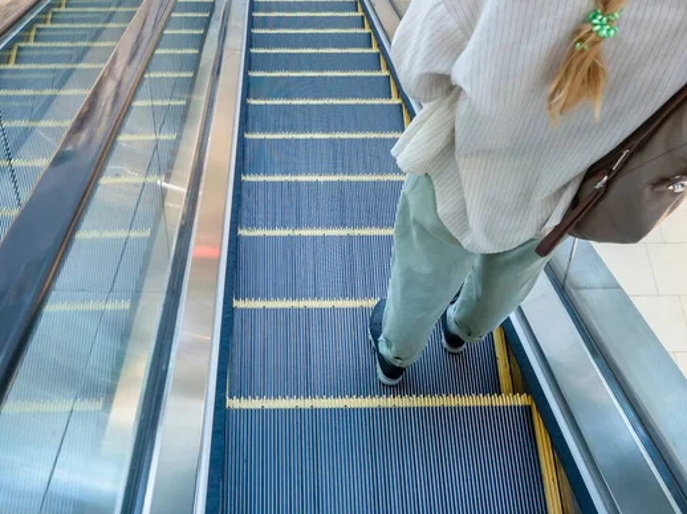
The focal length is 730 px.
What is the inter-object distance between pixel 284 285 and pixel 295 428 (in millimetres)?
837

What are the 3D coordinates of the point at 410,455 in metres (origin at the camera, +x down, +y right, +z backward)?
(0.65, 0.22, -2.39)

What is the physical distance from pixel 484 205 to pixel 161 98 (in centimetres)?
206

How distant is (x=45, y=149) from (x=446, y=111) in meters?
1.92

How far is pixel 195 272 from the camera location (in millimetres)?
2874

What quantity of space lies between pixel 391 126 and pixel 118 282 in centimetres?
269

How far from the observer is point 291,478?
2.29 meters

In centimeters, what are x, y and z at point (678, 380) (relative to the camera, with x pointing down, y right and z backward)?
(33, 90, -199)

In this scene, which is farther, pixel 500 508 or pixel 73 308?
pixel 500 508

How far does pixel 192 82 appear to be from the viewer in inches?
171

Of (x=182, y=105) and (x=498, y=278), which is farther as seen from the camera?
(x=182, y=105)

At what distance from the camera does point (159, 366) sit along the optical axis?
2.46m

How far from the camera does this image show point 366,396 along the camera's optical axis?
256 cm

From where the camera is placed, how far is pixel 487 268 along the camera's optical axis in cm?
206

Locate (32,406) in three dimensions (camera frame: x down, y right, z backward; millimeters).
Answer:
(278, -580, -1343)

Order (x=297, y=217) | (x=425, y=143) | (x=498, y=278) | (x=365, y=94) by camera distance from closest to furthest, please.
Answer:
(x=425, y=143)
(x=498, y=278)
(x=297, y=217)
(x=365, y=94)

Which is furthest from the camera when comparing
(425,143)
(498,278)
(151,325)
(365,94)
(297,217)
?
(365,94)

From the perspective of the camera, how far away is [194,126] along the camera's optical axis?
4.03m

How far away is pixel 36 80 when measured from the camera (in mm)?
3051

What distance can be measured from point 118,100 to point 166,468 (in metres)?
1.07

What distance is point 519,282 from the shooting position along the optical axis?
2030 millimetres

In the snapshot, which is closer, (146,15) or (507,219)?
(507,219)

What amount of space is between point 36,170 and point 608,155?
2.05 m
